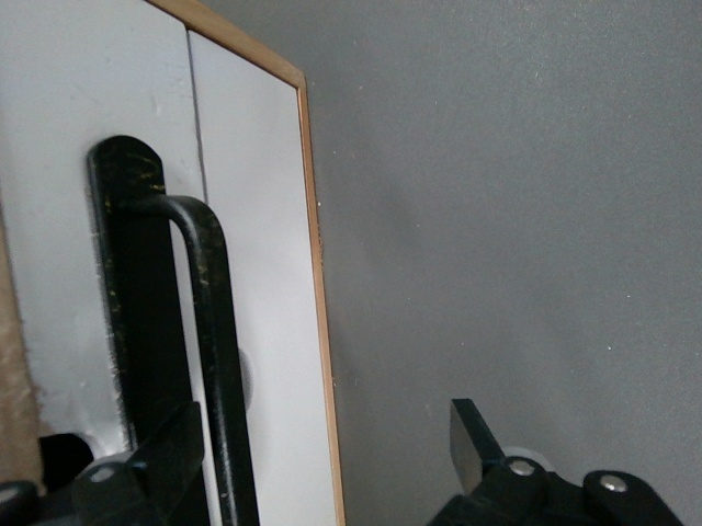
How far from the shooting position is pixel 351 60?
0.899 feet

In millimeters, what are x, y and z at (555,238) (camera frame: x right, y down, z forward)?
(118, -17, 248)

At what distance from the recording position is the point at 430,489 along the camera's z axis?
0.968ft

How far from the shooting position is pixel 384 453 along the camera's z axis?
303 mm

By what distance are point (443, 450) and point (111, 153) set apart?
26.2 cm

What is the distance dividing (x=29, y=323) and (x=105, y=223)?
0.04 meters

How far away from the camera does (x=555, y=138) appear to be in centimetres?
24.1

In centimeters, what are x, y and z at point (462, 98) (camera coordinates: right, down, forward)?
(6.5, -10.2, 25.5)

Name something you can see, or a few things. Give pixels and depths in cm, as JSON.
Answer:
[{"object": "white drawer", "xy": [247, 252], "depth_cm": 21.2}]

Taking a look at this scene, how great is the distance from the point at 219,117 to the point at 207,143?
17mm

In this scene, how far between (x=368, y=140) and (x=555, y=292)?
0.15 m

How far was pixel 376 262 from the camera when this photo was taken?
286 millimetres

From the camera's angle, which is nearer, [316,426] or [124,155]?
[124,155]

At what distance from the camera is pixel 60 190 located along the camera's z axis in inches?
4.80

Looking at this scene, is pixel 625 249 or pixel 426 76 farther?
pixel 426 76

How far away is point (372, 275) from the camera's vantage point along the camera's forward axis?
28.8 cm

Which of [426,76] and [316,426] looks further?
[316,426]

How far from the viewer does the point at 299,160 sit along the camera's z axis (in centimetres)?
27.6
